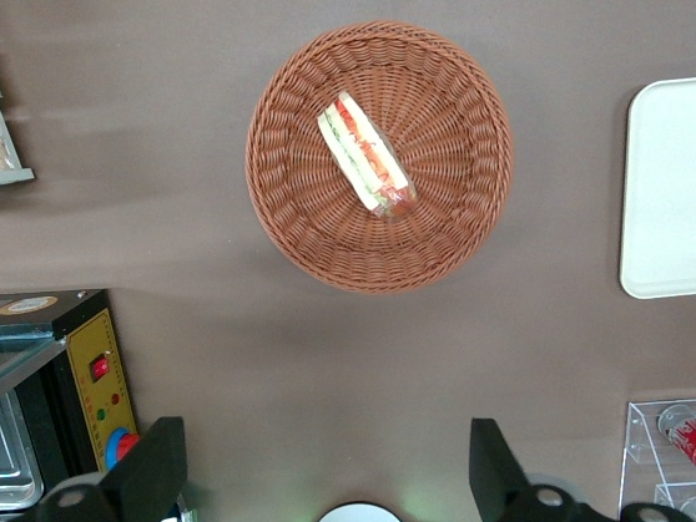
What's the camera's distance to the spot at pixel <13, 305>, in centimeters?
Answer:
59.8 centimetres
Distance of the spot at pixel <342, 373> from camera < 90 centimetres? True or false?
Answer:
true
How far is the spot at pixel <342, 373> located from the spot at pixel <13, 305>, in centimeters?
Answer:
41.5 centimetres
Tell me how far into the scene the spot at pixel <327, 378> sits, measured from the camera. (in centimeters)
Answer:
66.6 centimetres
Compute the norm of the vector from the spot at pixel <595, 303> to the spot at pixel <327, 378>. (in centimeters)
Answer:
37.2 centimetres
